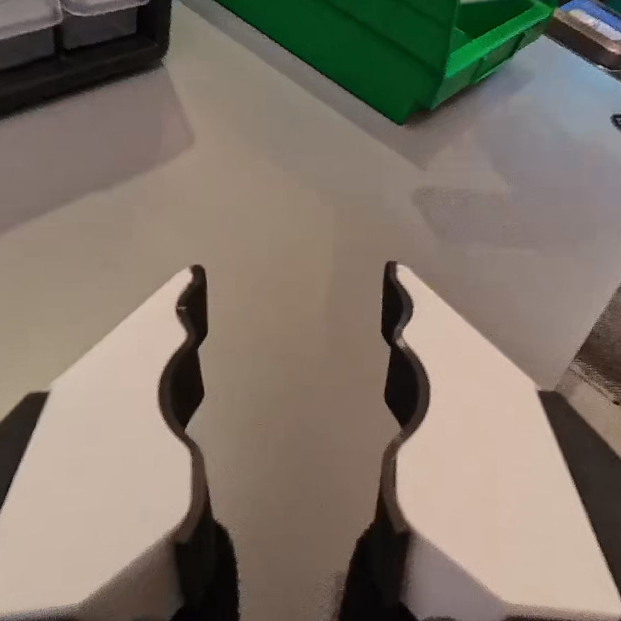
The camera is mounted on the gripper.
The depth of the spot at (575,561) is seven centimetres.
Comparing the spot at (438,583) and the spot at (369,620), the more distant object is the spot at (369,620).
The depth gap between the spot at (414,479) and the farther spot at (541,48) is forty-eight centimetres.
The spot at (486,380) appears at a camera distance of ten centimetres.
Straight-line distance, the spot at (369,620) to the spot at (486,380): fifteen centimetres.
